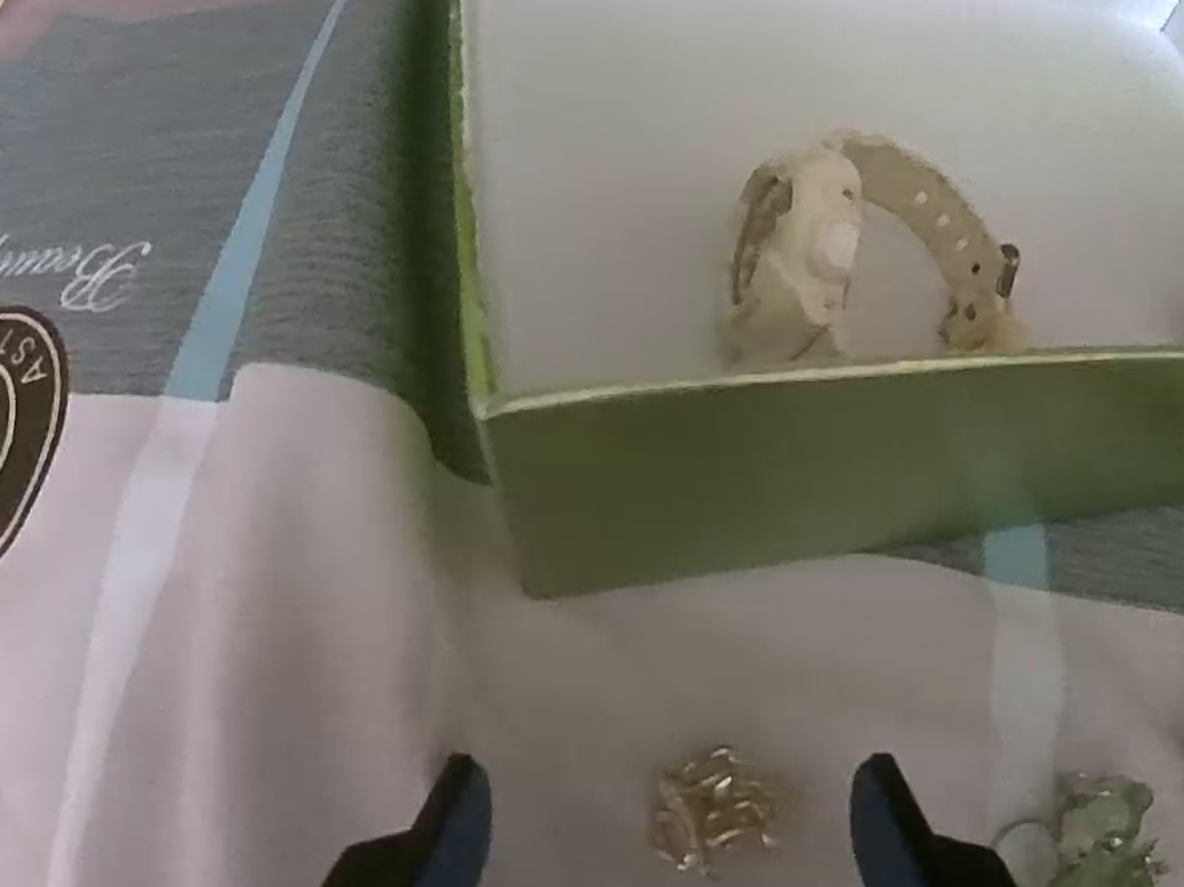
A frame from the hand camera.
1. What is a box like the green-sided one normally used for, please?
Holding or storing things.
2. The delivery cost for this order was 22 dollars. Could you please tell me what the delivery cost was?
22 dollars.
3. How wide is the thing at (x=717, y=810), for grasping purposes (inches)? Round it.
1
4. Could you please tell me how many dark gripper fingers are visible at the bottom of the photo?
There are two dark gripper fingers visible.
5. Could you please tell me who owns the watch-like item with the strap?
The photo can't show that.
